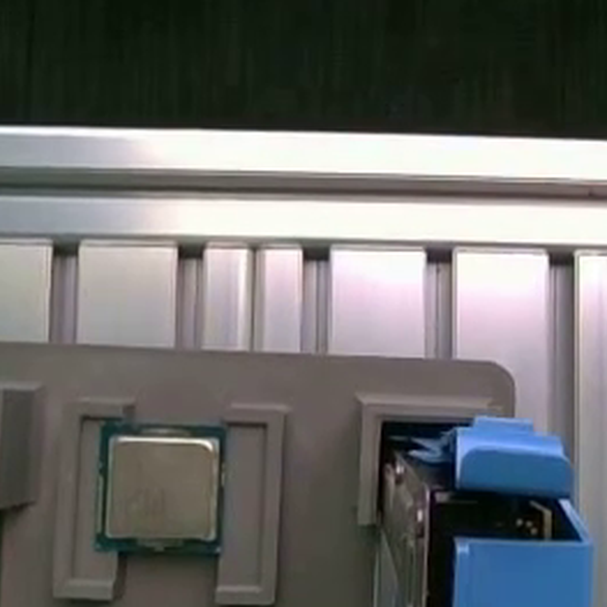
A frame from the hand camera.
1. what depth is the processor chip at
Approximately 26.5 cm.
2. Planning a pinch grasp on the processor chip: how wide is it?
About 3.4 cm.
